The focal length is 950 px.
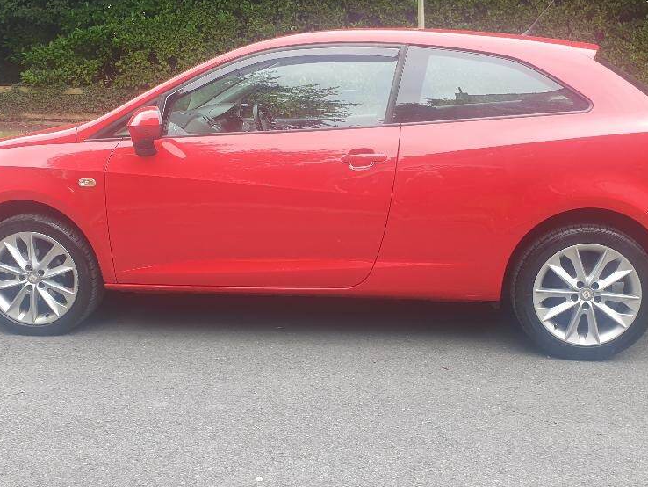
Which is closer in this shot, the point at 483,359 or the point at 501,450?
the point at 501,450

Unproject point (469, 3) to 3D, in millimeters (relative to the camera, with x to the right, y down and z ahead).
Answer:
(3080, -5090, 19939)

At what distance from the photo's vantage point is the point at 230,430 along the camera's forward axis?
4.07 metres

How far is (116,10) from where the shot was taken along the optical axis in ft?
71.4

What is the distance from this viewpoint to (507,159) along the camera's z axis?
4.92 metres

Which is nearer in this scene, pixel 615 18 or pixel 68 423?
pixel 68 423

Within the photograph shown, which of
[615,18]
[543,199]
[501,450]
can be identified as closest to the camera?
[501,450]

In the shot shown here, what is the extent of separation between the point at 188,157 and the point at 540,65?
1974 millimetres

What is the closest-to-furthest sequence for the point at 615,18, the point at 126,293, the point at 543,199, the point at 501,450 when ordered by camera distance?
the point at 501,450 < the point at 543,199 < the point at 126,293 < the point at 615,18

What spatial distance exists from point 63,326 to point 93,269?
37 cm

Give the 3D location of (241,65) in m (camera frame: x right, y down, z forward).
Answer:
(-0.46, -1.00, 5.31)

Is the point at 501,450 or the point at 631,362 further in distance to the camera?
the point at 631,362

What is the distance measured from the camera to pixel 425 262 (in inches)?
199

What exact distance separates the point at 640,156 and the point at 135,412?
9.27 feet

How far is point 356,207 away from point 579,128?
4.05 ft

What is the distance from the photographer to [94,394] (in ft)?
14.8

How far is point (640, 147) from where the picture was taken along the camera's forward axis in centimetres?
488

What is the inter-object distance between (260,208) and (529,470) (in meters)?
2.10

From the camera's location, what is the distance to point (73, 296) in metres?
5.33

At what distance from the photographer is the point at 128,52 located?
21.6 metres

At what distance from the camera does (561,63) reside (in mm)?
5088

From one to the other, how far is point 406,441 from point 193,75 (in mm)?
2464

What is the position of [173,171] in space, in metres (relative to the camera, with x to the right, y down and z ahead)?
(-0.82, -0.39, 5.16)
